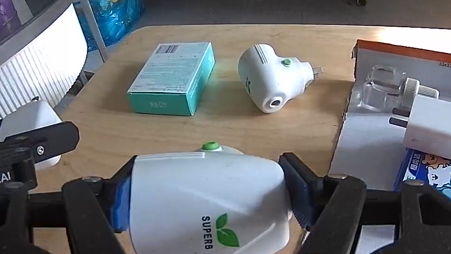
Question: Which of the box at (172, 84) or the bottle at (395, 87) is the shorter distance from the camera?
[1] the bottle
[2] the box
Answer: [1]

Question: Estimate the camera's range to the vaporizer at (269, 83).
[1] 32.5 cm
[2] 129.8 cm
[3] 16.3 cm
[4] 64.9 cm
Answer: [1]

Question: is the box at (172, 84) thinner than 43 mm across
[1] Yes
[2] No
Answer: [2]

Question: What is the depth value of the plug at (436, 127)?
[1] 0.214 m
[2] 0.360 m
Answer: [1]

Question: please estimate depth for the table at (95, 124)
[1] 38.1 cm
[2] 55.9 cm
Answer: [1]

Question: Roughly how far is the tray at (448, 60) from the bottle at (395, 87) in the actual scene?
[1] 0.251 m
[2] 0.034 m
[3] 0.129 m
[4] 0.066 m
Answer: [4]

